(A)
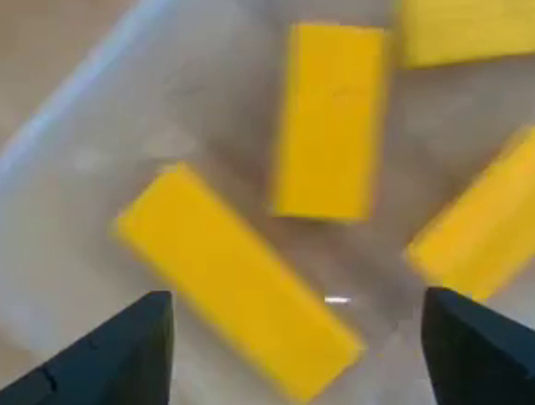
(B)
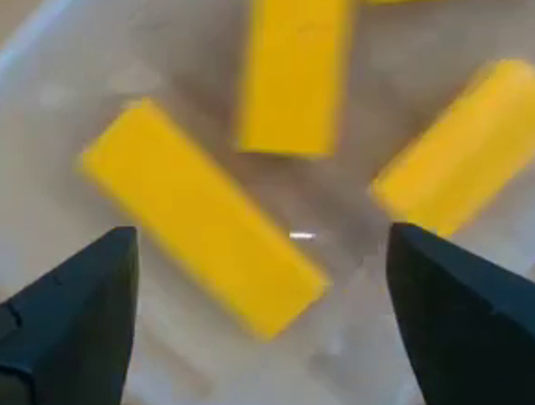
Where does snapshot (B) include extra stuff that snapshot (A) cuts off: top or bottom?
bottom
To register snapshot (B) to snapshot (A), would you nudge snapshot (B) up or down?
down
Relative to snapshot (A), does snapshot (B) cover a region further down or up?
down
